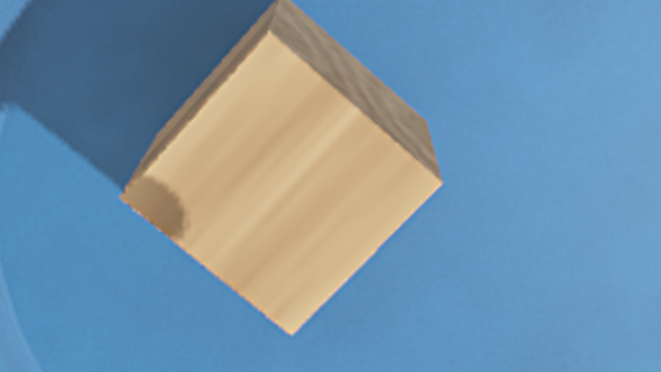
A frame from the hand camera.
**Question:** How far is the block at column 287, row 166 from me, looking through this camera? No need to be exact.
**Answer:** 0.16m.

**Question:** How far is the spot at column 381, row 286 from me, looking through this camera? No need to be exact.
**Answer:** 0.21m.

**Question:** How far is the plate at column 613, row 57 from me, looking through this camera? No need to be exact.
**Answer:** 0.19m.

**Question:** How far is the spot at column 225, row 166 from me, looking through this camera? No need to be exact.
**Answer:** 0.16m.

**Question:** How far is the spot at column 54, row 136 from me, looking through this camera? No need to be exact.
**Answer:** 0.20m.

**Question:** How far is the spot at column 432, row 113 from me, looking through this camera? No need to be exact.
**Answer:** 0.20m.

